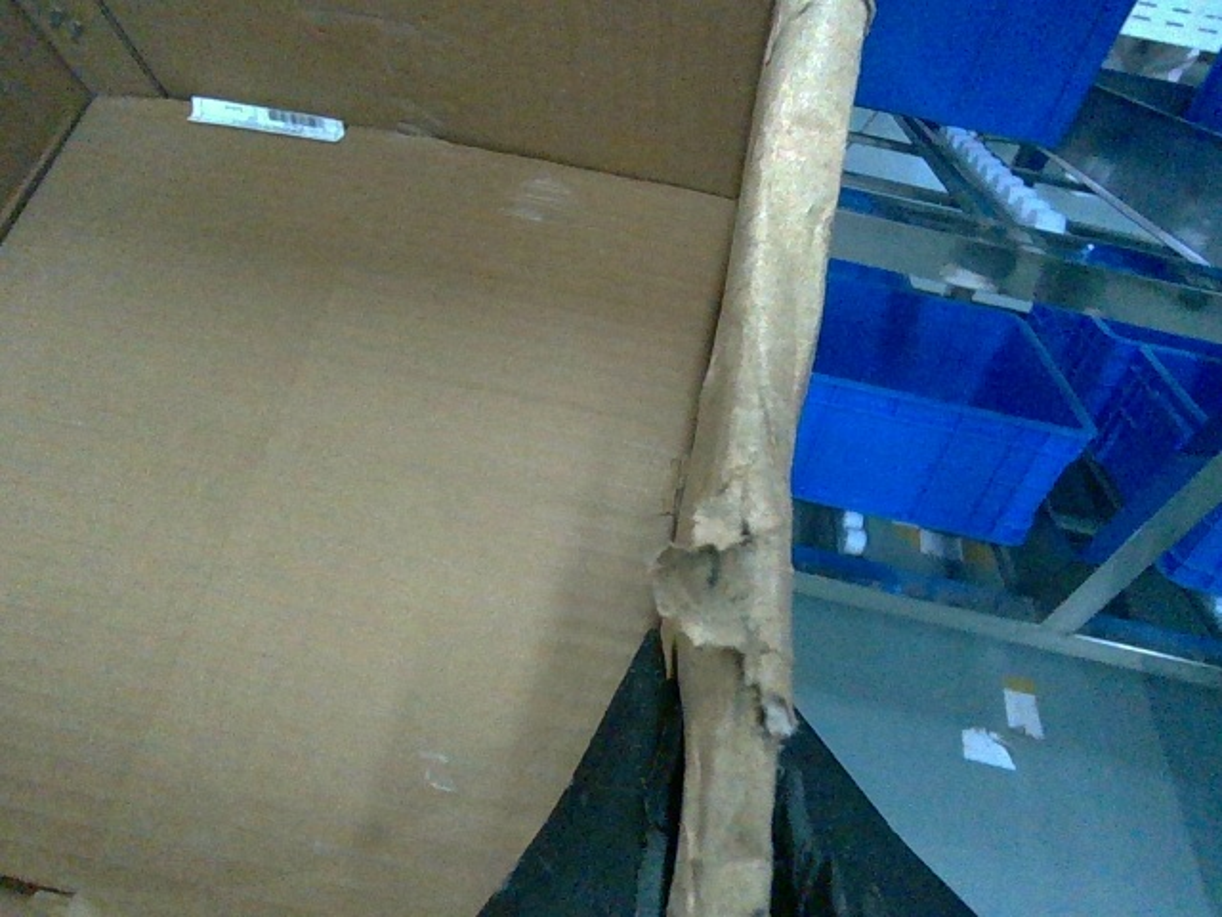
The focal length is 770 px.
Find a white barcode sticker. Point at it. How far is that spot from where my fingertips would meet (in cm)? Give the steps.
Where the fingertips would meet: at (692, 645), depth ≈ 10.1 cm
White barcode sticker: at (222, 113), depth ≈ 32.1 cm
Forward = object depth − fingertip depth = 32.1 − 10.1 = 22.0 cm
Right of the fingertips ≈ -17.8 cm
Down from the fingertips ≈ -17.4 cm
Total distance = √(forward² + right² + down²) = √(22.0² + (-17.8)² + (-17.4)²) = 33.2 cm
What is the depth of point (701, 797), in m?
0.07
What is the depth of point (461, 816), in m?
0.22
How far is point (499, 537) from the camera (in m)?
0.26
